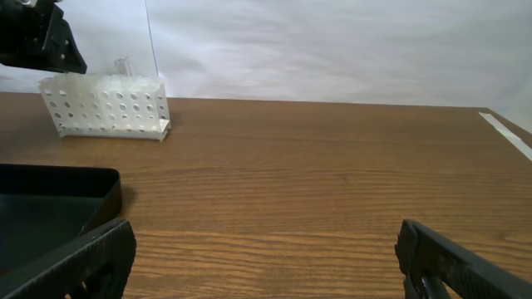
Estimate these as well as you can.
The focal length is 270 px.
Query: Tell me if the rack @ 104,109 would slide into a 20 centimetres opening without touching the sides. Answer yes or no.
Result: Yes
